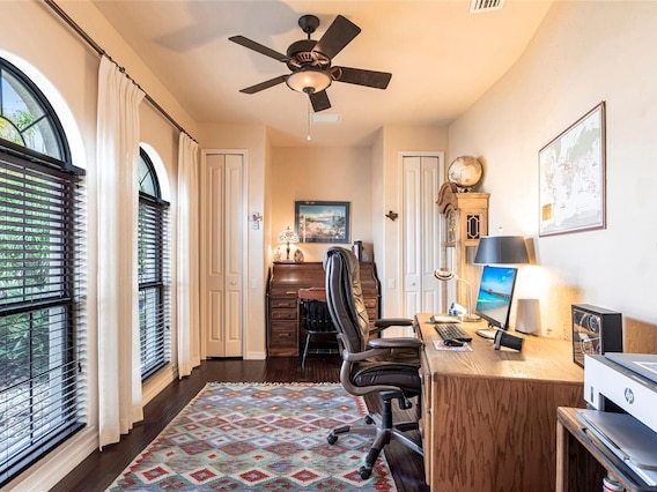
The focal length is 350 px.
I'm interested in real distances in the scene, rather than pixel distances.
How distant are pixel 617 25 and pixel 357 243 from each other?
11.7 ft

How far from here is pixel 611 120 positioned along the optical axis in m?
1.72

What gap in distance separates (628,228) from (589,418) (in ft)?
3.24

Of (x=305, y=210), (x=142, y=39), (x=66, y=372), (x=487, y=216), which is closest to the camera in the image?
(x=66, y=372)

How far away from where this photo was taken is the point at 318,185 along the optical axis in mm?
5238

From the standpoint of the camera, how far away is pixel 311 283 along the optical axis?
4.57 meters

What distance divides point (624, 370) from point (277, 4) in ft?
8.16

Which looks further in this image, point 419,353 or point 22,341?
point 419,353

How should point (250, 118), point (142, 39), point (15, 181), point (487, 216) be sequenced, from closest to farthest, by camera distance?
point (15, 181) → point (142, 39) → point (487, 216) → point (250, 118)

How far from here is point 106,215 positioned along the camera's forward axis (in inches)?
89.6

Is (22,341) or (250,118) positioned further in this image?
(250,118)

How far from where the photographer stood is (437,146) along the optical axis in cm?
444

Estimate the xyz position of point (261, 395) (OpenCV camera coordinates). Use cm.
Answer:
(-60, 134, 317)

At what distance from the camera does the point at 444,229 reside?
13.7ft

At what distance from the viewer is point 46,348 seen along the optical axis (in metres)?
1.99

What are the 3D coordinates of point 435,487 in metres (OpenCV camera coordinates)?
(0.45, 1.03, 1.51)

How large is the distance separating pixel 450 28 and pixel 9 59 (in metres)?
2.59

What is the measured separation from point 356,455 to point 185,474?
40.0 inches

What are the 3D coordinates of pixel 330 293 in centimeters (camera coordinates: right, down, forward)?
(1, 29, 212)

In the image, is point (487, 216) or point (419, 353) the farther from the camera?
point (487, 216)

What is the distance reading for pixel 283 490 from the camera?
1.89 metres

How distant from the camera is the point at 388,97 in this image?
3.55m

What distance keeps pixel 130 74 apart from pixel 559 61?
2997mm
